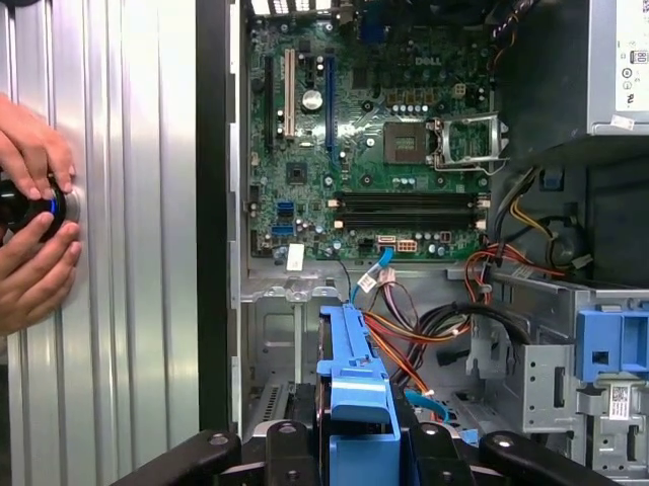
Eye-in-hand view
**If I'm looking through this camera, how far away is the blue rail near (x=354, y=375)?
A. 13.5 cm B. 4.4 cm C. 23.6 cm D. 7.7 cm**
A. 13.5 cm

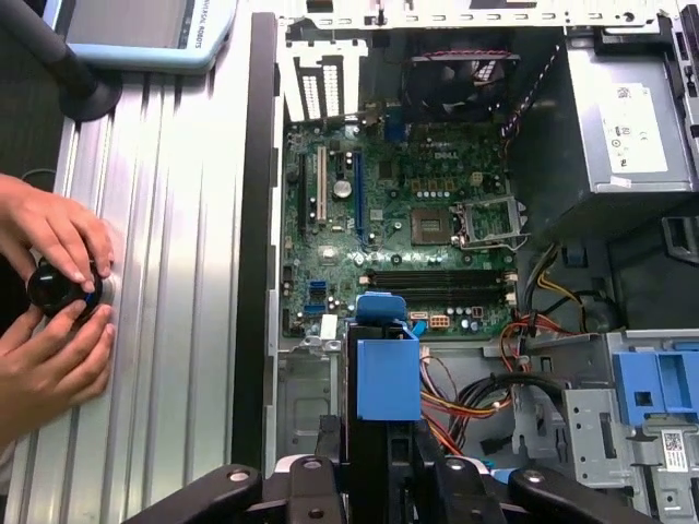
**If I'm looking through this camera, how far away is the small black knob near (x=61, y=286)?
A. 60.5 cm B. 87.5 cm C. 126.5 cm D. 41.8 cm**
D. 41.8 cm

